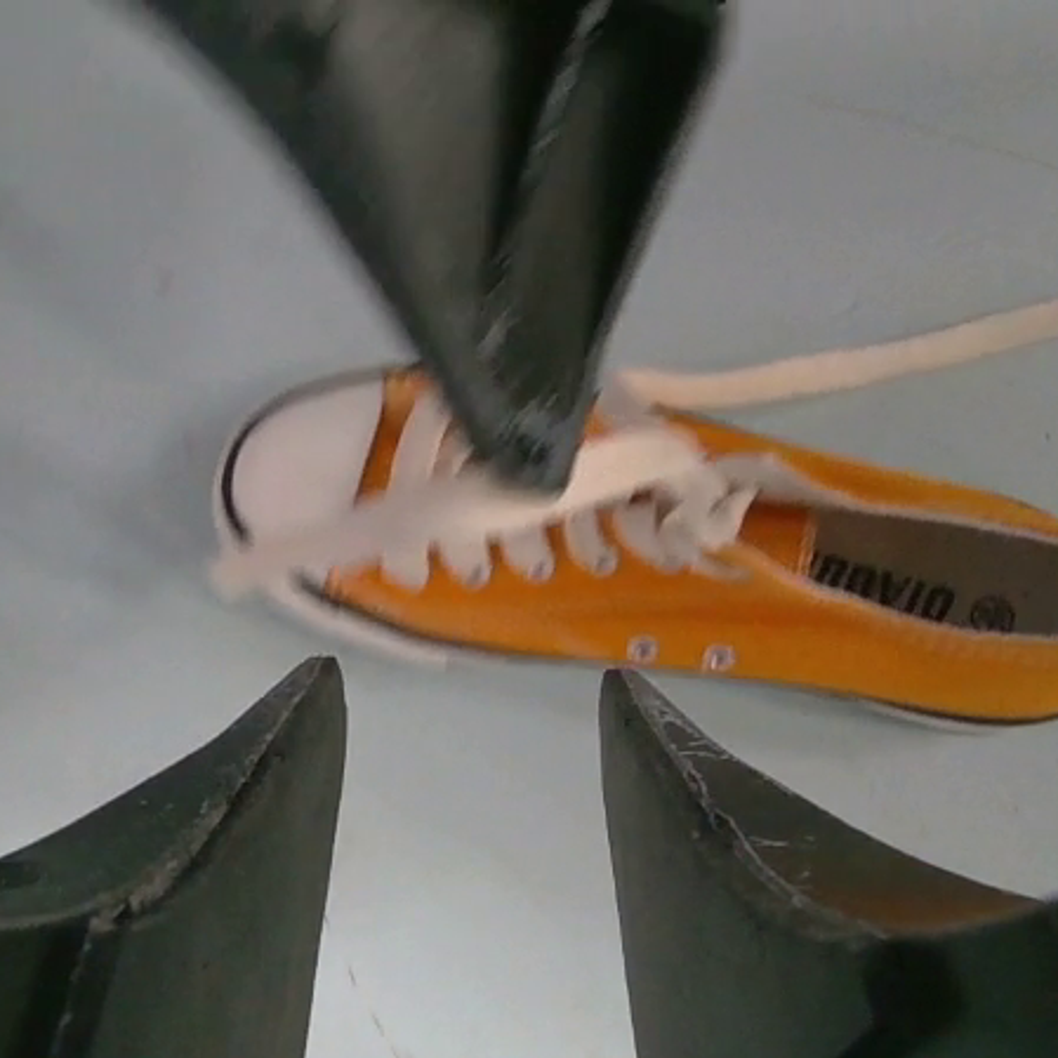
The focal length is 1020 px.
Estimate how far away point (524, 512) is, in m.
0.186
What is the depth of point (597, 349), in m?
0.172
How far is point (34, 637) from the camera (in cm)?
33.3
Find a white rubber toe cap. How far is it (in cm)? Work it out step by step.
Location: (300, 448)
Opposite edges: (219, 480), (370, 442)
Apparent size = √((370 − 219)² + (480 − 442)²) = 156 px
Physical size ≈ 4.5 cm
Distance = focal length × physical size ÷ apparent size = 1020 × 4.5 ÷ 156 = 29.4 cm
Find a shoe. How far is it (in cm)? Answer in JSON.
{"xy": [731, 554], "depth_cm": 24.0}
